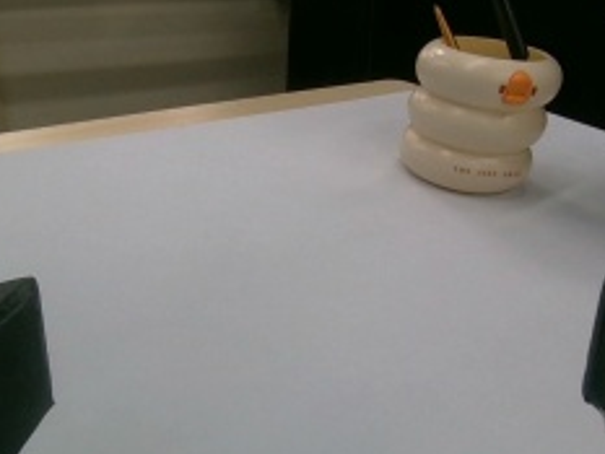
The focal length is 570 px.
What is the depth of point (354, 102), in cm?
61.1
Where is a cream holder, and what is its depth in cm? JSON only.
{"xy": [484, 97], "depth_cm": 38.4}
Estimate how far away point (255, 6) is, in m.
1.767
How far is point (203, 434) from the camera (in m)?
0.218
